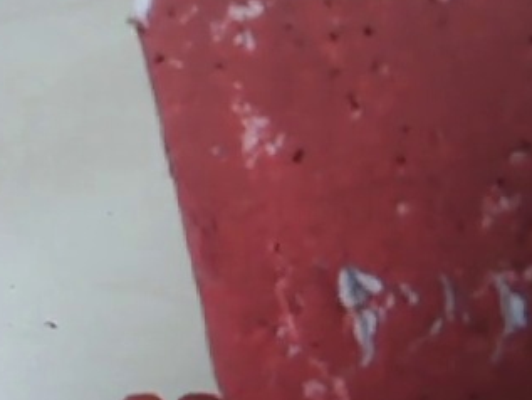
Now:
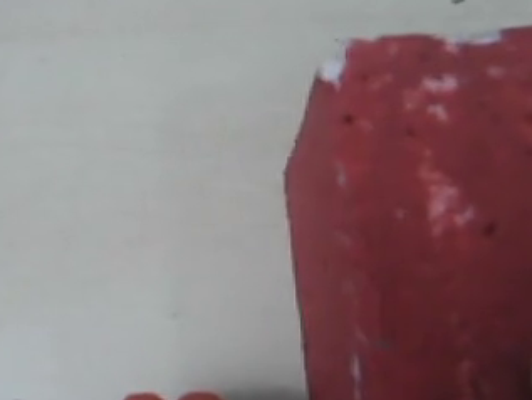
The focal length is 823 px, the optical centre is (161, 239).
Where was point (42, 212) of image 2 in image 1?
out of view
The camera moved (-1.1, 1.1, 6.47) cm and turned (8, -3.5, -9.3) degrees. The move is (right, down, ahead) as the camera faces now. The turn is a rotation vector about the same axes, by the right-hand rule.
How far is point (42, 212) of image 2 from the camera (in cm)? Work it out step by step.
Match in image 1: out of view, so can't triangulate
Estimated depth ~ 14.6 cm
